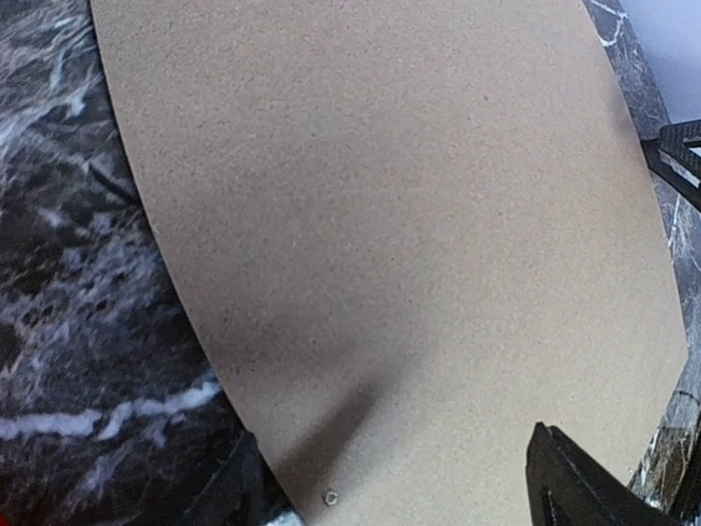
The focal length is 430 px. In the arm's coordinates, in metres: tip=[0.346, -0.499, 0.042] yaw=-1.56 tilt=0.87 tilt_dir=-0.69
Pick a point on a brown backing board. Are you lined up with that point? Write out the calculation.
Brown backing board: at (380, 138)
Where the gripper would land if lowered straight down: (345, 434)
Offset right in the picture ≈ 0.012 m
Offset up in the picture ≈ 0.089 m
Picture right, in the arm's axes = (cos(yaw), sin(yaw)) = (cos(-1.56), sin(-1.56)) = (0.011, -1.000)
Picture up, in the arm's axes = (-sin(yaw), cos(yaw)) = (1.000, 0.011)
Move = offset right · picture right + offset up · picture up = 0.012 · (0.011, -1.000) + 0.089 · (1.000, 0.011) = (0.089, -0.011) m
New position = tip + move = (0.346, -0.499) + (0.089, -0.011) = (0.435, -0.510) m
Length of the move = √(0.089² + (-0.011)²) = 0.090 m
Lined up (within 0.02 m)? 0.090 ≥ 0.02, so no
